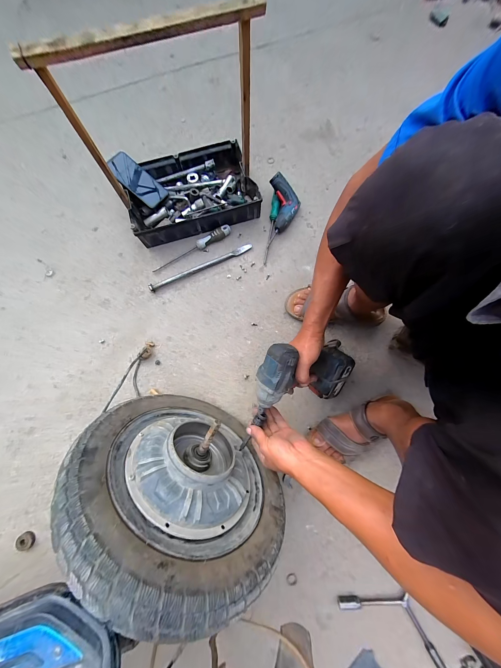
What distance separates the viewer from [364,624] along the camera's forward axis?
48.0 cm

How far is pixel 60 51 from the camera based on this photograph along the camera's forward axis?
12.47 inches

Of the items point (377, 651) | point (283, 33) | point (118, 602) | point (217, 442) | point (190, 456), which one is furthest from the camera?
point (283, 33)

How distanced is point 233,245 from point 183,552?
661 millimetres

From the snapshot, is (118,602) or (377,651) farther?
(377,651)

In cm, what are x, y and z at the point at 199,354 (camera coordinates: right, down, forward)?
(-13.8, 5.6, 61.6)

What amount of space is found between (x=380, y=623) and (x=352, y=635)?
6.3 cm

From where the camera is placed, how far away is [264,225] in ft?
2.25

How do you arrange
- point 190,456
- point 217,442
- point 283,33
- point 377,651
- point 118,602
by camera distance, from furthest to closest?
point 283,33 > point 377,651 > point 217,442 > point 190,456 > point 118,602

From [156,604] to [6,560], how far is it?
570mm

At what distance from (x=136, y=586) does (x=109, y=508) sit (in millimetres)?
84

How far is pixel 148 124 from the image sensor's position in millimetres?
684

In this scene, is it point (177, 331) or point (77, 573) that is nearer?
point (77, 573)

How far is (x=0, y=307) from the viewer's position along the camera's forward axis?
61.4cm

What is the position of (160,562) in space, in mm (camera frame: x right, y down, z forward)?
(-99, 249, 248)

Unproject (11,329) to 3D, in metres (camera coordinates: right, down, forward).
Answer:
(-0.639, -0.012, 0.608)

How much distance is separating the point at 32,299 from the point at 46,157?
44.9 cm

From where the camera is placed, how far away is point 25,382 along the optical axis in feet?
1.91

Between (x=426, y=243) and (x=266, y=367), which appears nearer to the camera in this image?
(x=426, y=243)

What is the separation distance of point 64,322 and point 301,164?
836mm

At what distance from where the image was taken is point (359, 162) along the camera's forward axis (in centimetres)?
70.3

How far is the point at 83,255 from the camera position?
0.65 meters

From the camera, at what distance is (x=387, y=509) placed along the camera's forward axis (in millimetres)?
278
